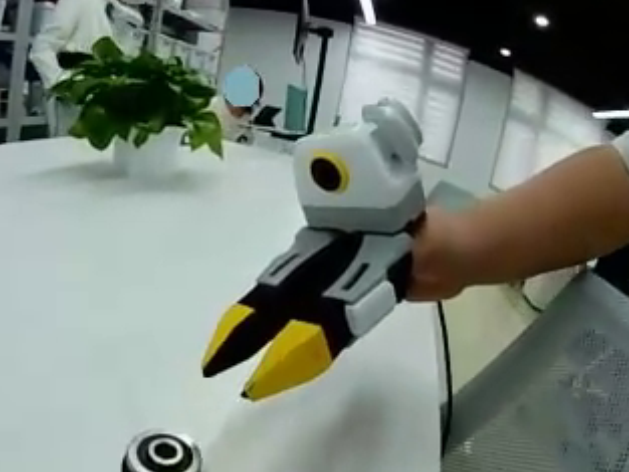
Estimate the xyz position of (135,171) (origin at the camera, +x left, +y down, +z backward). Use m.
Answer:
(0.366, -0.145, -0.837)

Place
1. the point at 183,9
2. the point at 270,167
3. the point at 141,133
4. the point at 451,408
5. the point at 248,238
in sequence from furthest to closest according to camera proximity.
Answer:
1. the point at 183,9
2. the point at 270,167
3. the point at 141,133
4. the point at 248,238
5. the point at 451,408

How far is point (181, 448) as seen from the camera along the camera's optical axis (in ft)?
0.654

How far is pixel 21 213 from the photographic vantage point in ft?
1.662

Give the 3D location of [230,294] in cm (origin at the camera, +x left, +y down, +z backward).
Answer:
(9.0, 6.2, -44.4)

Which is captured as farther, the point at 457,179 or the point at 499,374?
the point at 457,179

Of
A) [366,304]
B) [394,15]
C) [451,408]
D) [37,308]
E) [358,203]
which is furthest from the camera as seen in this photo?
[394,15]

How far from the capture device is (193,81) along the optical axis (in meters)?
0.831

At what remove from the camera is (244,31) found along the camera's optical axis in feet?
16.534

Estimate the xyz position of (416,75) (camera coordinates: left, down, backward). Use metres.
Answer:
(-1.449, -2.082, -5.194)

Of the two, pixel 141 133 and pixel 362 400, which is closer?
pixel 362 400

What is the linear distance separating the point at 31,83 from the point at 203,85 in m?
2.191

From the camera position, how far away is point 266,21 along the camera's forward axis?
5.008m

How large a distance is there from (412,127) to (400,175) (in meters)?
0.032

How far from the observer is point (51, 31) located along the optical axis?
55.62 inches

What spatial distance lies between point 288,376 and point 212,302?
0.762ft

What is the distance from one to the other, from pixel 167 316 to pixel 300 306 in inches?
6.06

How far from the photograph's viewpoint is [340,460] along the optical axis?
259 mm

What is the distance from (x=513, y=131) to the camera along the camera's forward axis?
5.052 meters

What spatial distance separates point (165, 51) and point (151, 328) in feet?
12.849

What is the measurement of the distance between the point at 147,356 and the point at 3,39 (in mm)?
2391

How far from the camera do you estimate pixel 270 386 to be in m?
0.195

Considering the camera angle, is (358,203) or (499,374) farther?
(499,374)
